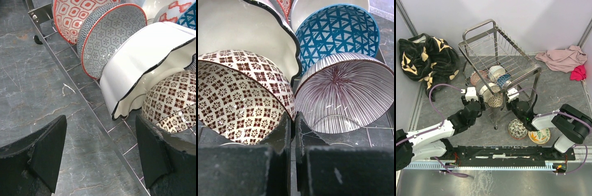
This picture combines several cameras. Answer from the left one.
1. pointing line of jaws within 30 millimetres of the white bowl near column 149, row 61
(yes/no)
no
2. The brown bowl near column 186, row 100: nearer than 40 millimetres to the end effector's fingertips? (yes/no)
no
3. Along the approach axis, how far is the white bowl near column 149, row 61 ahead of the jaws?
31 millimetres
